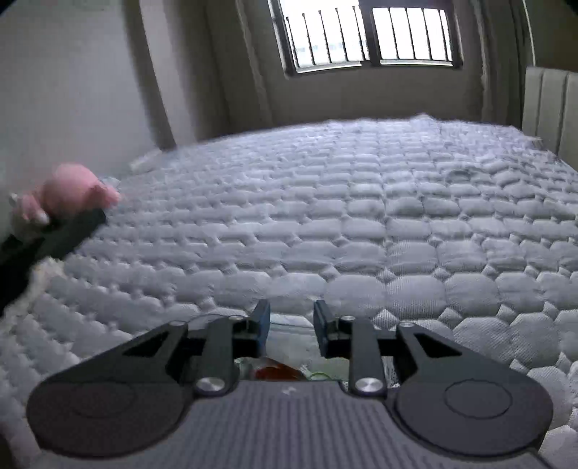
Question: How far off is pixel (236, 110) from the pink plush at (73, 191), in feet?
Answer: 5.1 ft

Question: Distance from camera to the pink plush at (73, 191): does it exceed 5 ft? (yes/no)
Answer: No

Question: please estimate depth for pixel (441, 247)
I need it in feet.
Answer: 1.1 ft

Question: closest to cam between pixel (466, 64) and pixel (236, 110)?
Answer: Pixel (466, 64)

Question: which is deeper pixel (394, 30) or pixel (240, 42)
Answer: Pixel (240, 42)

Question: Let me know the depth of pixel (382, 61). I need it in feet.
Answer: 5.1 ft

